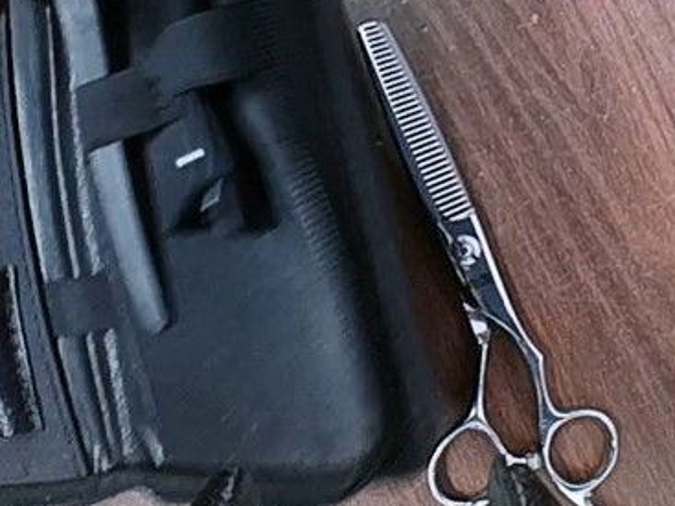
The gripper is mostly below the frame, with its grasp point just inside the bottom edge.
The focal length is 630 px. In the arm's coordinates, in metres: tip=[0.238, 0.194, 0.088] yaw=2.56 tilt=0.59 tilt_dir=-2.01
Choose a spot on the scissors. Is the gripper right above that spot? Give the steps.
Scissors: pixel (490, 311)
Where the gripper would land: (393, 419)
Offset right in the picture ≈ 0.026 m
Offset up in the picture ≈ 0.026 m
Picture right, in the arm's axes = (cos(yaw), sin(yaw)) = (cos(2.56), sin(2.56)) = (-0.836, 0.549)
Picture up, in the arm's axes = (-sin(yaw), cos(yaw)) = (-0.549, -0.836)
Move = offset right × picture right + offset up × picture up = 0.026 × (-0.836, 0.549) + 0.026 × (-0.549, -0.836) = (-0.036, -0.007) m
New position = tip + move = (0.238, 0.194) + (-0.036, -0.007) = (0.202, 0.187) m
Length of the move = √((-0.036)² + (-0.007)²) = 0.037 m
Lined up (within 0.02 m)? 0.037 ≥ 0.02, so no
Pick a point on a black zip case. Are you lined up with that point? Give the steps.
Black zip case: pixel (114, 262)
Where the gripper would land: (393, 419)
Offset right in the picture ≈ -0.081 m
Offset up in the picture ≈ 0.039 m
Picture right, in the arm's axes = (cos(yaw), sin(yaw)) = (cos(2.56), sin(2.56)) = (-0.836, 0.549)
Picture up, in the arm's axes = (-sin(yaw), cos(yaw)) = (-0.549, -0.836)
Move = offset right × picture right + offset up × picture up = -0.081 × (-0.836, 0.549) + 0.039 × (-0.549, -0.836) = (0.046, -0.077) m
New position = tip + move = (0.238, 0.194) + (0.046, -0.077) = (0.284, 0.117) m
Length of the move = √(0.046² + (-0.077)²) = 0.090 m
Lined up (within 0.02 m)? 0.090 ≥ 0.02, so no
